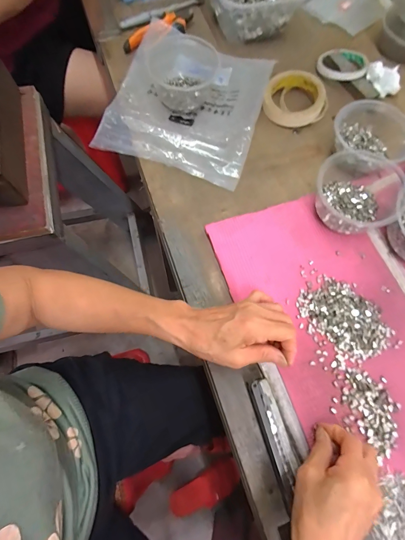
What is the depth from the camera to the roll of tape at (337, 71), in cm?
53.2
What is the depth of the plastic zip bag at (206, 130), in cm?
48.4
